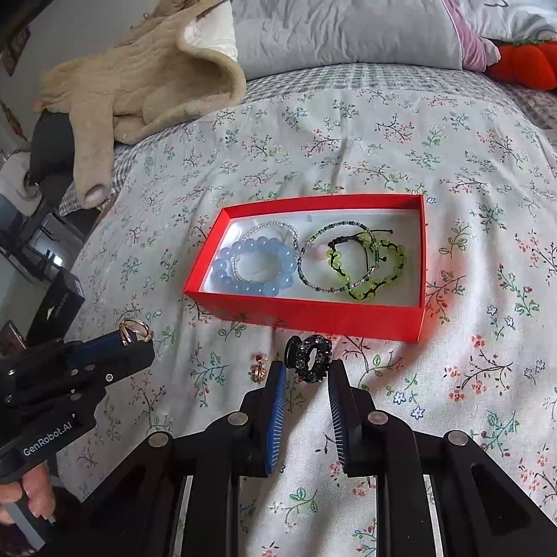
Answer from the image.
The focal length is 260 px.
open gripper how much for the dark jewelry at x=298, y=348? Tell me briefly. Looks like 2.3 centimeters.
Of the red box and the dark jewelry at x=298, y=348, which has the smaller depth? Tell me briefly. It's the dark jewelry.
